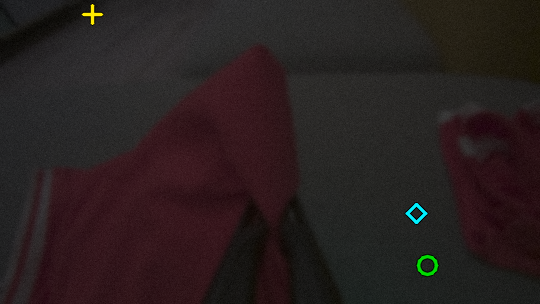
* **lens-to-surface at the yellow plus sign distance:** 2300 mm
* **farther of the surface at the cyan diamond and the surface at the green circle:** the surface at the cyan diamond
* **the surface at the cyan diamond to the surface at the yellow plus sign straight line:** 3083 mm
